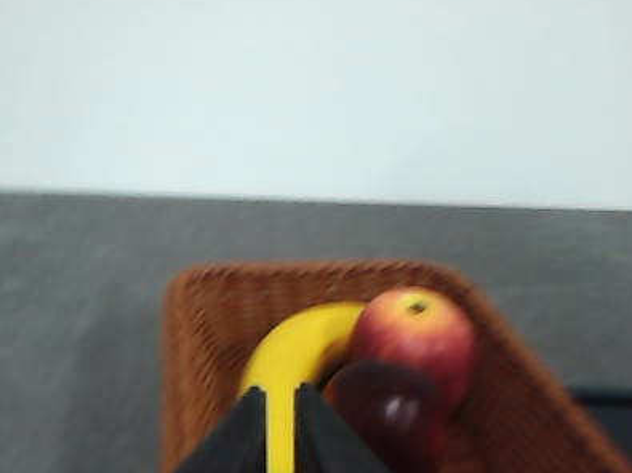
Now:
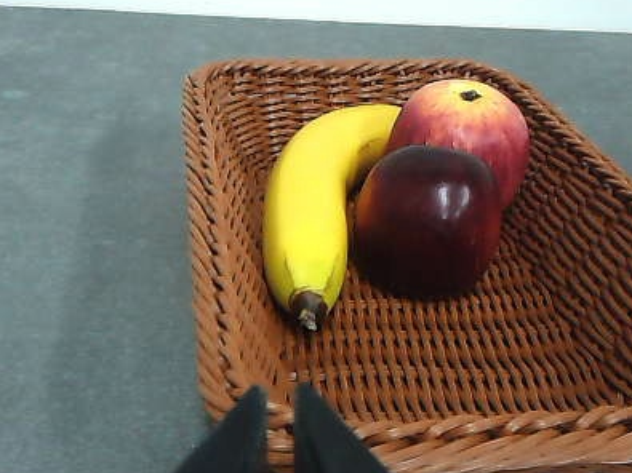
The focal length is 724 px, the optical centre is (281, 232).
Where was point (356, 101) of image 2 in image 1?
[323, 297]
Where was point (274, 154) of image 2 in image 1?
[246, 352]
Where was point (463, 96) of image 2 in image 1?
[411, 309]
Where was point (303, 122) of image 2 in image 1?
[273, 321]
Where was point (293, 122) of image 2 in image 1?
[265, 321]
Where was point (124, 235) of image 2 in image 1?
[106, 433]
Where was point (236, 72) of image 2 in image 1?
[213, 276]
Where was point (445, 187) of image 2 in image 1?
[393, 403]
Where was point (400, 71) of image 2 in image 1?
[363, 271]
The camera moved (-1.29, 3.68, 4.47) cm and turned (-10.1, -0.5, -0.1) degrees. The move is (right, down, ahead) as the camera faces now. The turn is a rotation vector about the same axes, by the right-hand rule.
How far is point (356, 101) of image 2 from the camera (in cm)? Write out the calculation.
In image 1: (323, 297)
Lens distortion: small
Corrected for the turn = (323, 297) rotated by (10.1, 0.5, 0.1) degrees = (329, 169)
Parallax in y = 169 − 101 = 68 px
Pixels from centre = 169 − 232 = -63 px
Depth = (focal length × move down − pixels from centre × move ahead) / parallax = (724 × 3.68 − (-63) × 4.47) / 68 = (2664.32 − (-281.61)) / 68 = 2945.93 / 68 = 43.3 cm
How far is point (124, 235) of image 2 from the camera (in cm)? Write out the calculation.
In image 1: (106, 433)
Lens distortion: small
Corrected for the turn = (106, 433) rotated by (10.1, 0.5, 0.1) degrees = (118, 300)
Parallax in y = 300 − 235 = 65 px
Pixels from centre = 300 − 232 = 68 px
Depth = (focal length × move down − pixels from centre × move ahead) / parallax = (724 × 3.68 − 68 × 4.47) / 65 = (2664.32 − 303.96) / 65 = 2360.36 / 65 = 36.3 cm
